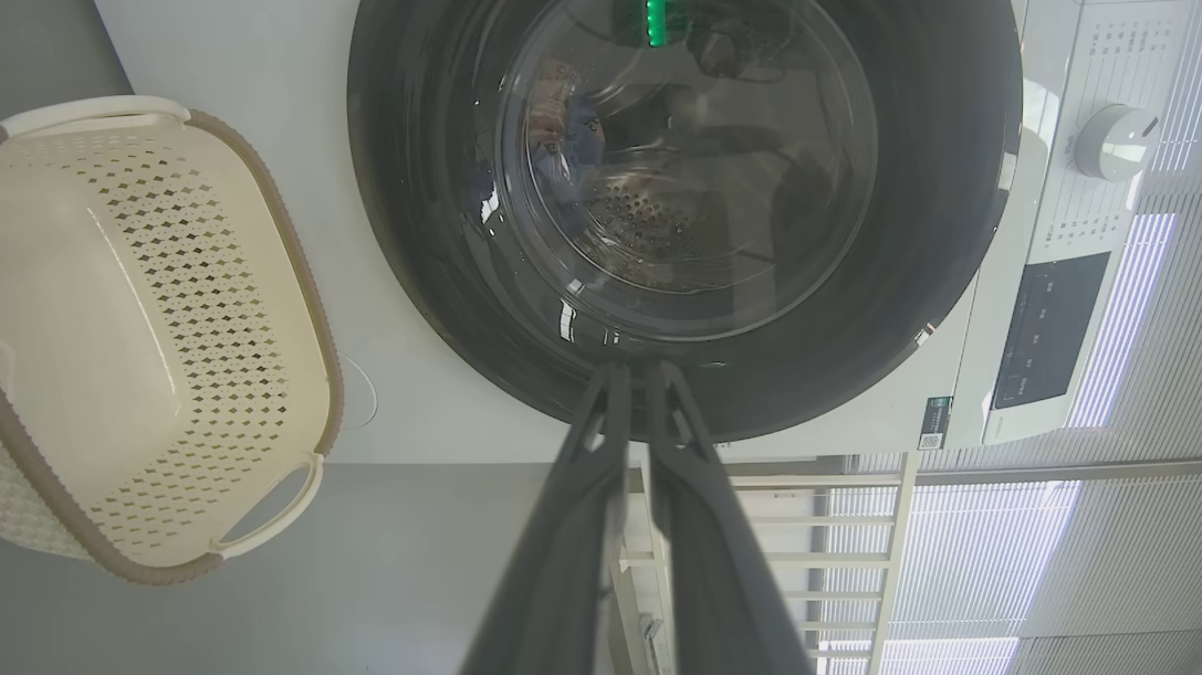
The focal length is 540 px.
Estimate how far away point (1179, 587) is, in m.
0.85
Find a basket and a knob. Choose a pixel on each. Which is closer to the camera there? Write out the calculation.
Basket: pixel (144, 389), depth: about 44.5 cm
Knob: pixel (1117, 144), depth: about 38.8 cm
Depths: 38.8 < 44.5
Closer to the camera: knob
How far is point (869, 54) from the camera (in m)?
0.38
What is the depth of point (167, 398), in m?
0.46
